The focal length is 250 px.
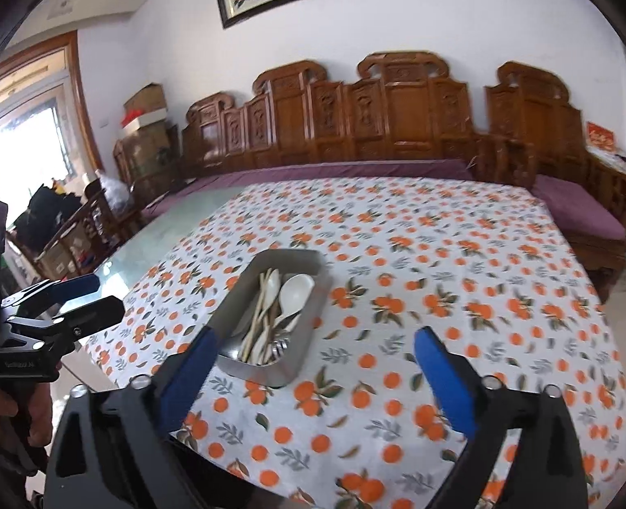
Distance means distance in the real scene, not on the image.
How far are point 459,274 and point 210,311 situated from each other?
425mm

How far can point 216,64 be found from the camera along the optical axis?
4.583 ft

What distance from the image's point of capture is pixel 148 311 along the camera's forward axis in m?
0.431

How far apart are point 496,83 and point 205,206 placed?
1.614 metres

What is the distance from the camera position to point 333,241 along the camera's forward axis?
0.509 metres

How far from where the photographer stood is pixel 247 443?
0.699 ft

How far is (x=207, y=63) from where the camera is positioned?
1.403 meters

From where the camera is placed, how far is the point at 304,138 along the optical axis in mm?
1434

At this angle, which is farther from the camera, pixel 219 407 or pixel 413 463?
pixel 219 407

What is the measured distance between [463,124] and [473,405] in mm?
1444

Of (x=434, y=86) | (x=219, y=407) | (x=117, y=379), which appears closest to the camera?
(x=219, y=407)

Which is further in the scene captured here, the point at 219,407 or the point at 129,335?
the point at 129,335

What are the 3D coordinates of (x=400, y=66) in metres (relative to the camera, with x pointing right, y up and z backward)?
(0.475, 1.040, -1.040)

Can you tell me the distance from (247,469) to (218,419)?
75 millimetres

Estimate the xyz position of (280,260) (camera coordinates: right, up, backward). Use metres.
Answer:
(-0.055, -0.010, -0.430)

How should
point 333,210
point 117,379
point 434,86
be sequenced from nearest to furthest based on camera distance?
point 117,379 < point 333,210 < point 434,86

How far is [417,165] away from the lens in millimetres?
1141

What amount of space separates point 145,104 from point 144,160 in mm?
542

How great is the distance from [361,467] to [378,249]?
0.362 meters

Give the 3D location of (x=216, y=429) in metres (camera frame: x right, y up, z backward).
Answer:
(-0.115, -0.205, -0.230)

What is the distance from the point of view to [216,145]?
171.9 cm

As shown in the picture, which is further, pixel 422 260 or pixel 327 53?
pixel 327 53

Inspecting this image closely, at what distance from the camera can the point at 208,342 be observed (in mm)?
104
